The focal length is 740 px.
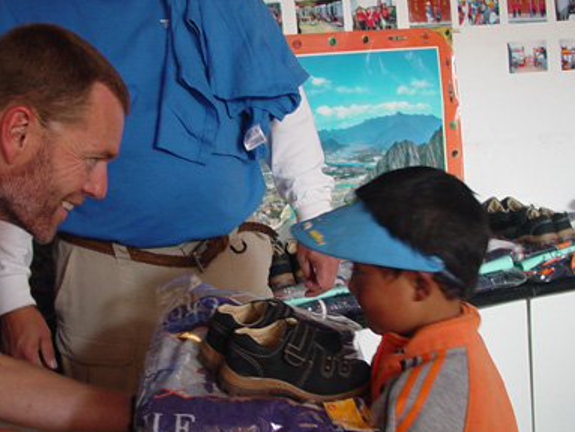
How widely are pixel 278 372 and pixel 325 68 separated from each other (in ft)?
5.73

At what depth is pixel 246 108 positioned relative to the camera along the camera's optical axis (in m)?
1.76

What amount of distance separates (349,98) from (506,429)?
1.72 m

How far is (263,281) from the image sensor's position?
1.90 metres

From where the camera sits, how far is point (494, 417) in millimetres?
1228

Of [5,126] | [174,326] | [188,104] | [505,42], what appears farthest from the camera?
[505,42]

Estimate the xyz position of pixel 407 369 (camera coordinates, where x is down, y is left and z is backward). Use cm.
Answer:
(26, -20, -125)

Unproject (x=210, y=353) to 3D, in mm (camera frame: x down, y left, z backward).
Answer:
(231, 129, -1247)

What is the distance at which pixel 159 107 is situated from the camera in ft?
5.44

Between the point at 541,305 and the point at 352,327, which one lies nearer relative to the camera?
the point at 352,327

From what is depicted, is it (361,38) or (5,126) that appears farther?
(361,38)

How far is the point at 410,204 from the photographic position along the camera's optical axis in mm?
1280

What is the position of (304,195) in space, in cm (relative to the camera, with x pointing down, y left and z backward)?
(-5, -4, -191)

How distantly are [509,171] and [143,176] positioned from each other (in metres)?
1.90

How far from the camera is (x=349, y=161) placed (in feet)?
9.20

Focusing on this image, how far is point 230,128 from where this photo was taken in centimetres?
175

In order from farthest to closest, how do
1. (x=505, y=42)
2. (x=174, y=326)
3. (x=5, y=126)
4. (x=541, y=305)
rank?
(x=505, y=42) > (x=541, y=305) > (x=174, y=326) > (x=5, y=126)

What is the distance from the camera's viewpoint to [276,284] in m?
2.43

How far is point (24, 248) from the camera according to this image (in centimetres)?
179

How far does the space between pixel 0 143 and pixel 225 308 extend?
1.55 ft

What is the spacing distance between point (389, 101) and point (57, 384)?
1.76 metres

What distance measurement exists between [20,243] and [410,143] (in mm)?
1610

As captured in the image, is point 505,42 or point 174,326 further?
point 505,42
